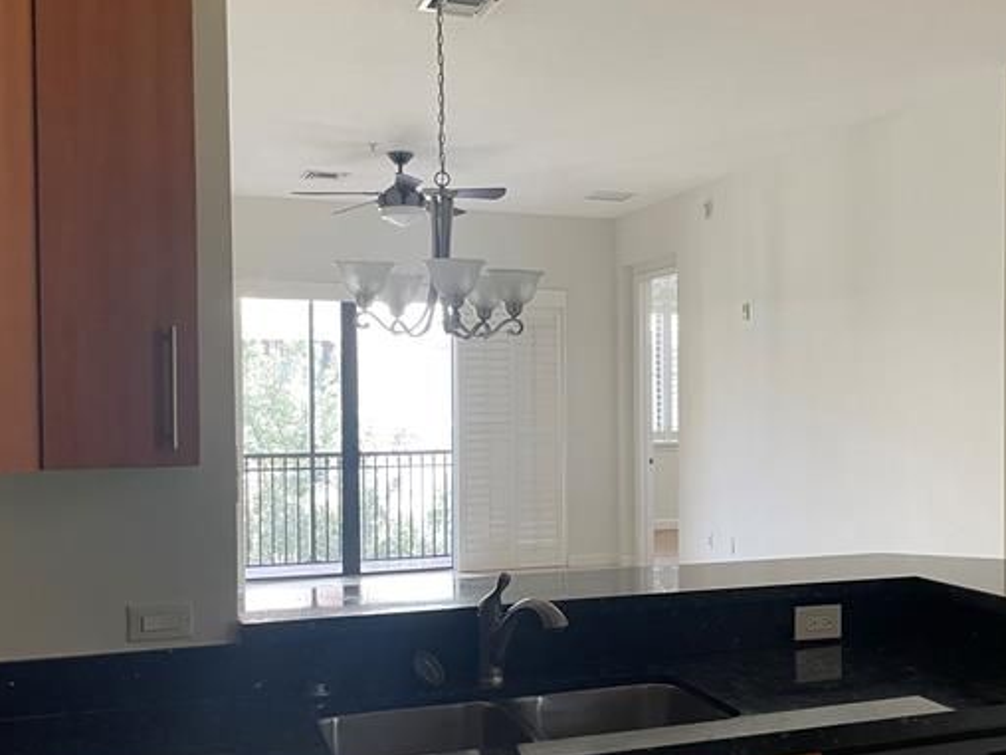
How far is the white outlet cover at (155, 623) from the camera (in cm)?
205.9
